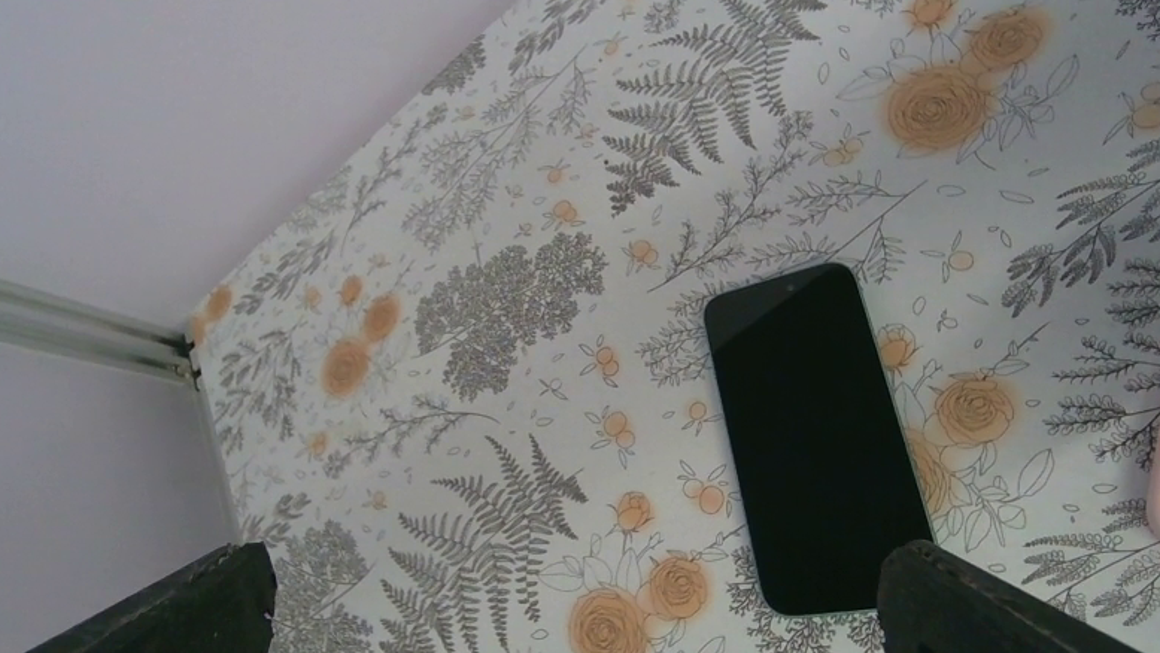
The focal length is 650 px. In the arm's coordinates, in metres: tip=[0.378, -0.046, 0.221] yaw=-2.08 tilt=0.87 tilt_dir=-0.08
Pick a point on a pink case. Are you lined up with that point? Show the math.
Pink case: pixel (1157, 518)
Where the gripper would land if lowered vertically: (792, 569)
Gap right in the picture ≈ 0.125 m
Gap up in the picture ≈ 0.017 m
Picture right, in the arm's axes = (cos(yaw), sin(yaw)) = (cos(-2.08), sin(-2.08)) = (-0.487, -0.873)
Picture up, in the arm's axes = (-sin(yaw), cos(yaw)) = (0.873, -0.487)
Move = gap right * picture right + gap up * picture up = 0.125 * (-0.487, -0.873) + 0.017 * (0.873, -0.487) = (-0.046, -0.117) m
Goal = tip + move = (0.378, -0.046) + (-0.046, -0.117) = (0.332, -0.163) m
Length of the move = sqrt((-0.046)^2 + (-0.117)^2) = 0.126 m
Lined up (within 0.02 m)? 0.126 >= 0.02, so no
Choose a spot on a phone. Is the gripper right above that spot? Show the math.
Phone: pixel (829, 488)
Where the gripper would land if lowered vertically: (792, 569)
Gap right in the picture ≈ 0.019 m
Gap up in the picture ≈ 0.032 m
Picture right, in the arm's axes = (cos(yaw), sin(yaw)) = (cos(-2.08), sin(-2.08)) = (-0.487, -0.873)
Picture up, in the arm's axes = (-sin(yaw), cos(yaw)) = (0.873, -0.487)
Move = gap right * picture right + gap up * picture up = 0.019 * (-0.487, -0.873) + 0.032 * (0.873, -0.487) = (0.019, -0.032) m
Goal = tip + move = (0.378, -0.046) + (0.019, -0.032) = (0.397, -0.078) m
Length of the move = sqrt(0.019^2 + (-0.032)^2) = 0.037 m
Lined up (within 0.02 m)? 0.037 >= 0.02, so no
